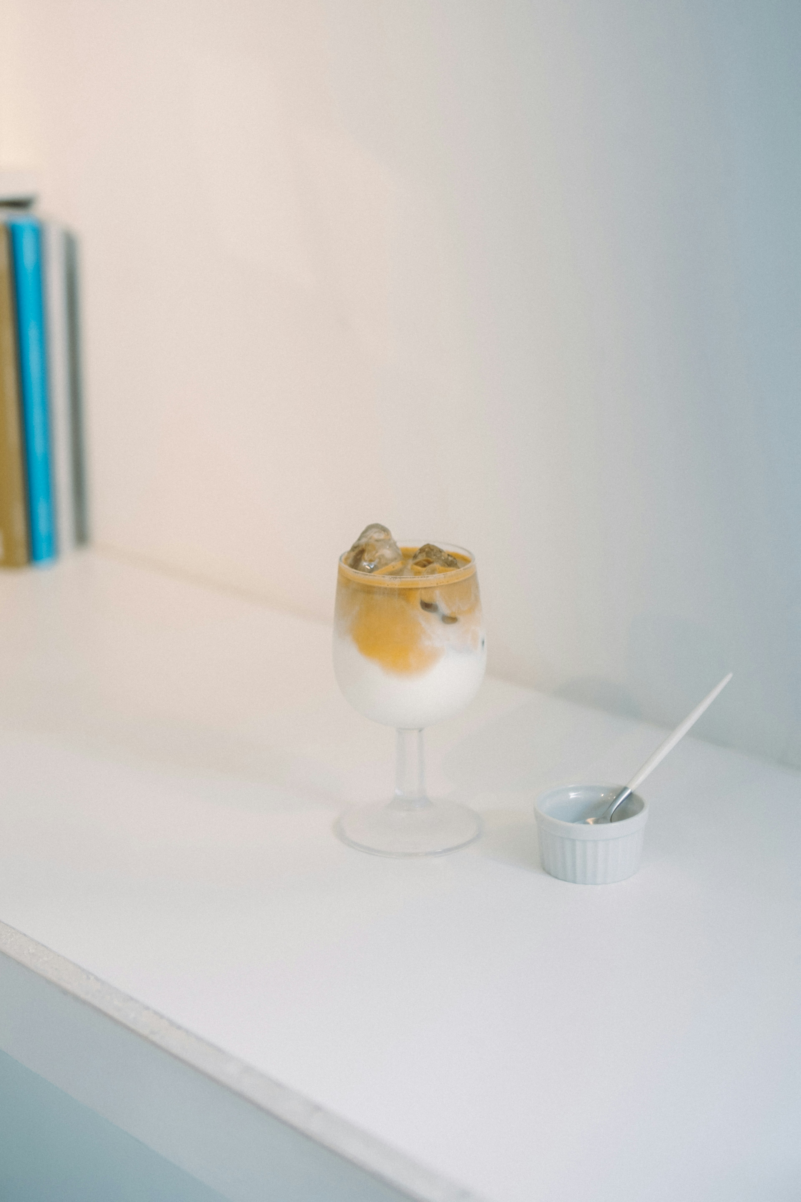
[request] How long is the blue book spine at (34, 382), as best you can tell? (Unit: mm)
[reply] 243 mm.
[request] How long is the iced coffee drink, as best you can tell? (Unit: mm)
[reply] 150 mm.
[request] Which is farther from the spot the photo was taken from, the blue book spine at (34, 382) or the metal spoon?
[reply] The blue book spine.
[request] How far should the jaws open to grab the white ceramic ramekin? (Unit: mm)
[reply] 52 mm.
